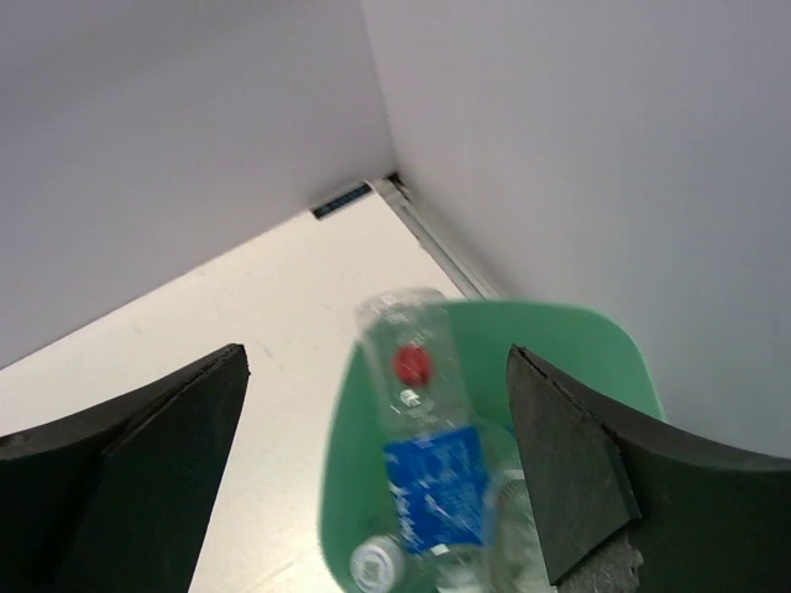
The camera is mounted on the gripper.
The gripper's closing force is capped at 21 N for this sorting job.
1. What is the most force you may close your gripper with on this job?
I may close it with at most 21 N.
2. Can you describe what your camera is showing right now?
Two dark gripper fingers are over a green bin holding clear plastic bottles, one with a blue label, on a pale surface with grey walls behind.
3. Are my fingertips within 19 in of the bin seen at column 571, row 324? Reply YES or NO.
YES
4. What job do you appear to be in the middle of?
I seem to be reaching into a container to pick up a plastic bottle.
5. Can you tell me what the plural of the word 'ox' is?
The plural of 'ox' is 'oxen'.
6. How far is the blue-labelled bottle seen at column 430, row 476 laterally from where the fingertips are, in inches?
Measured left/right from the fingertips, the blue-labelled bottle seen at column 430, row 476 sits 1.1 in to the right.
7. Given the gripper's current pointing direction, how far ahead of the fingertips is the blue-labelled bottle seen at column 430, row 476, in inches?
Looking down the gripper's axis, the fingertips are behind the blue-labelled bottle seen at column 430, row 476 by 0.9 in.
